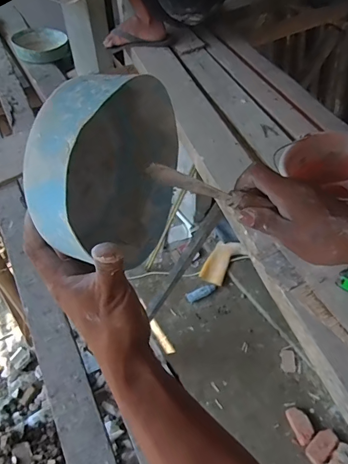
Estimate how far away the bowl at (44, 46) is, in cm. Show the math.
Edges: (13, 47), (69, 44)
Actual span: about 18.6 cm
Span in the image = sqrt((69 - 13)^2 + (47 - 44)^2) = 56 px
Focal length: about 380 px
Depth = focal length * actual span / span in the image = 380 * 18.6 / 56 = 126.2 cm
